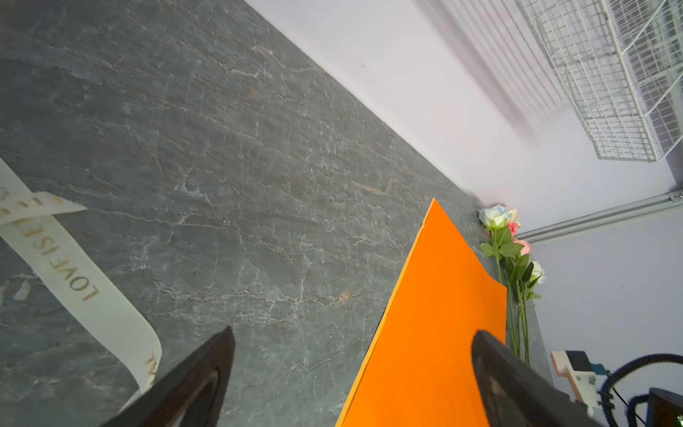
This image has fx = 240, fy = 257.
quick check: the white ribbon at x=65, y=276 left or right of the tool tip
Left, that's it.

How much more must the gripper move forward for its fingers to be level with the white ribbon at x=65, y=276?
The white ribbon at x=65, y=276: 0.073 m.

